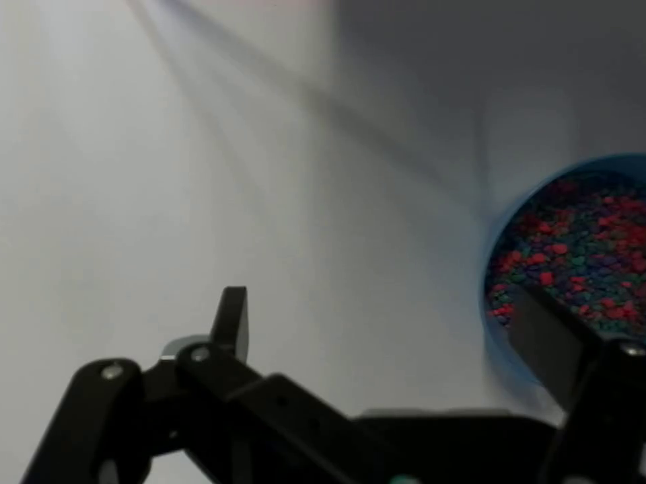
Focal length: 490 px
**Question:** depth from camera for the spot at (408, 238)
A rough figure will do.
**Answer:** approx. 39 cm

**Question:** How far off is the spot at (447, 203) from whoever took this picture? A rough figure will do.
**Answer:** approx. 39 cm

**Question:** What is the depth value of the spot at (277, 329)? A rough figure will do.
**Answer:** approx. 41 cm

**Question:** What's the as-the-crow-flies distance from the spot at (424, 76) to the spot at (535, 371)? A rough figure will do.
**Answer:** approx. 26 cm

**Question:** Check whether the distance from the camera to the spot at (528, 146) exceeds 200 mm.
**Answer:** yes

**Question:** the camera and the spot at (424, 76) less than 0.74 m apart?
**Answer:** yes

